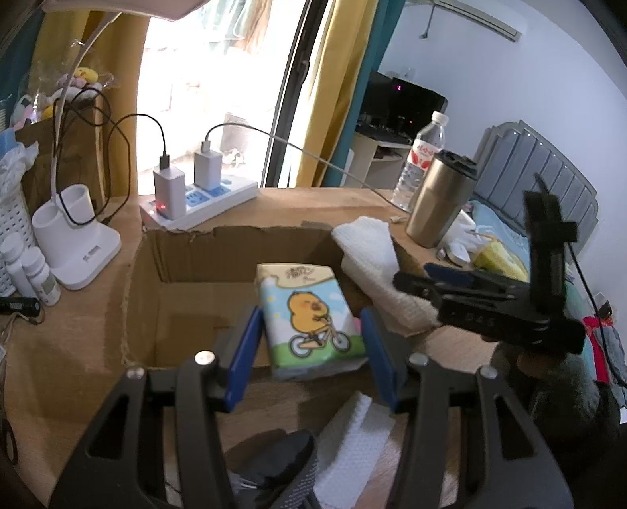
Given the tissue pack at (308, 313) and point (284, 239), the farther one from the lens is point (284, 239).
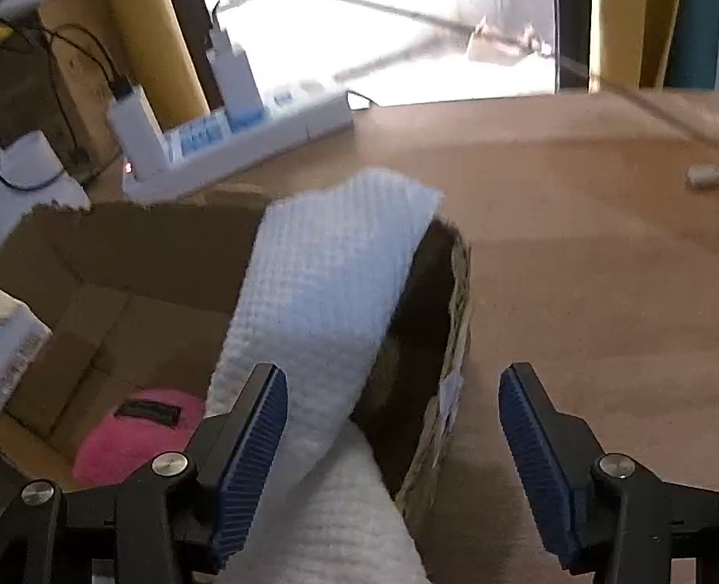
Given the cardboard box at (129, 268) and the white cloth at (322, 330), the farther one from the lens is the cardboard box.
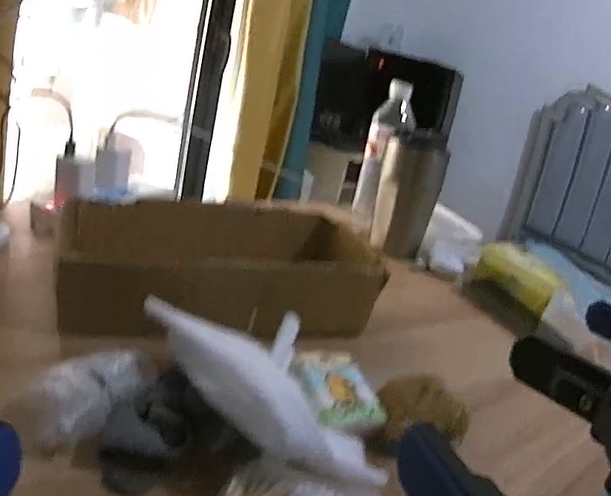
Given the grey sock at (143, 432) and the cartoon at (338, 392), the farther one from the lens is the cartoon.
